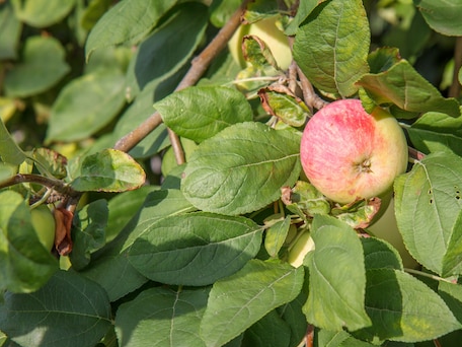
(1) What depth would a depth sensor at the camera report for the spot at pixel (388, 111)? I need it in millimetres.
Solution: About 625 mm from the camera.
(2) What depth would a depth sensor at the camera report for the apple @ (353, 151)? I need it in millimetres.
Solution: About 608 mm from the camera.
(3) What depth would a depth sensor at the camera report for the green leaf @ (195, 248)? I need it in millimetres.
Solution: About 626 mm from the camera.
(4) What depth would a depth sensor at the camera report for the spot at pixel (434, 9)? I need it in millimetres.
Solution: About 704 mm from the camera.
